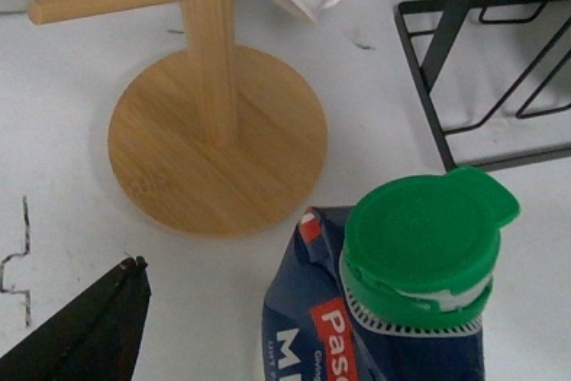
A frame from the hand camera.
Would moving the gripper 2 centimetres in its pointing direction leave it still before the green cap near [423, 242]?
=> no
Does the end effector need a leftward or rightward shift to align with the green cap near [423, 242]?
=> right
